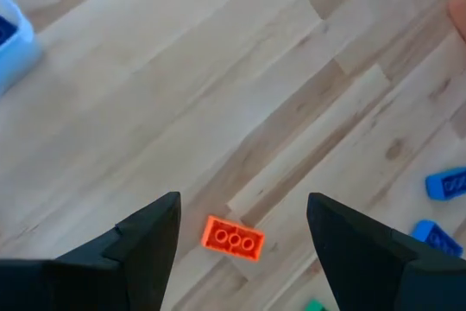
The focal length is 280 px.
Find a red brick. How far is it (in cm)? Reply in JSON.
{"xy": [233, 239], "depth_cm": 31.6}
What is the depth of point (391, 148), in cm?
38.5
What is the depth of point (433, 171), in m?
0.402
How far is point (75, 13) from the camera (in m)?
0.294
